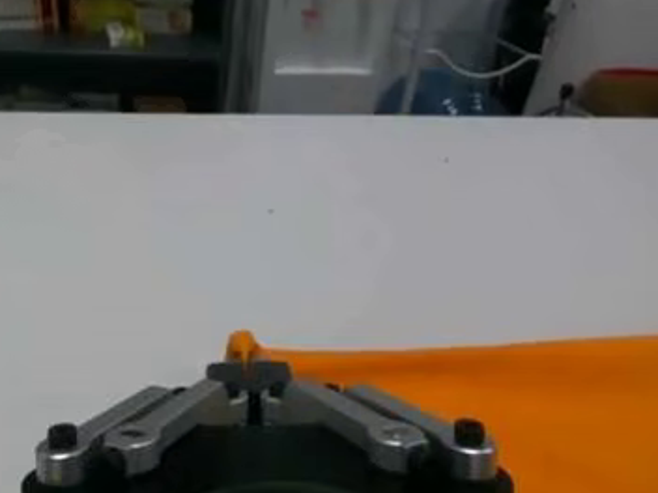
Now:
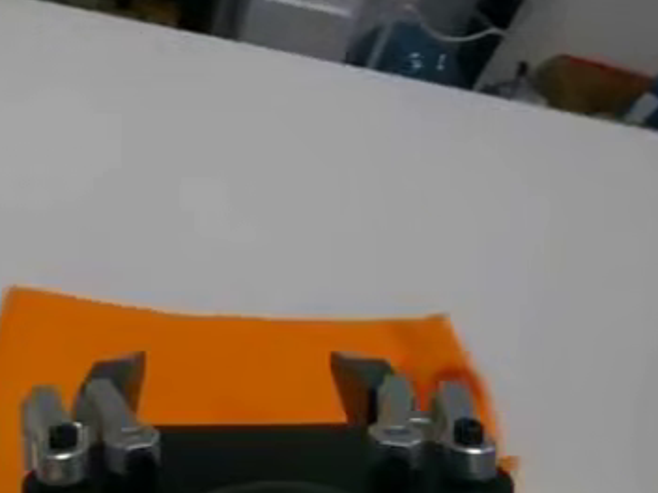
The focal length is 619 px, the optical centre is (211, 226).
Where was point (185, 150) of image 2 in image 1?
[246, 288]
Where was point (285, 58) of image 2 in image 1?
[347, 121]
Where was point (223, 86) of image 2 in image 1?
[276, 176]
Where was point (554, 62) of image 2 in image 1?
[595, 78]
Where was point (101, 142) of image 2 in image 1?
[109, 304]
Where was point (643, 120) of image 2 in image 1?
out of view
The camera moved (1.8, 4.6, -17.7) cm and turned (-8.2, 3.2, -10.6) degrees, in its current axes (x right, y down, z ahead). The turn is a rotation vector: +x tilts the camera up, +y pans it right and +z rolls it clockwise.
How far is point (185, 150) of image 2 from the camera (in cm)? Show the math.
In image 1: (246, 288)
Lens distortion: small
Without the rotation = (246, 288) rotated by (8.2, -3.2, 10.6) degrees = (208, 202)
Disparity in y = 202 - 150 = 52 px
Pixels from centre = 202 - 226 = -24 px
Depth = (focal length * move down - pixels from centre * move ahead) / disparity = (619 * 4.6 - (-24) * (-17.7)) / 52 = (2847.4 - 424.8) / 52 = 2422.6 / 52 = 46.6 cm
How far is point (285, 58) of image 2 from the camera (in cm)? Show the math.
In image 1: (347, 121)
Lens distortion: small
Without the rotation = (347, 121) rotated by (8.2, -3.2, 10.6) degrees = (341, 54)
Disparity in x = 341 - 285 = 56 px
Pixels from centre = 341 - 211 = 130 px
Depth = (focal length * move right - pixels from centre * move ahead) / disparity = (619 * 1.8 - 130 * (-17.7)) / 56 = (1114.2 - (-2301)) / 56 = 3415.2 / 56 = 61.0 cm
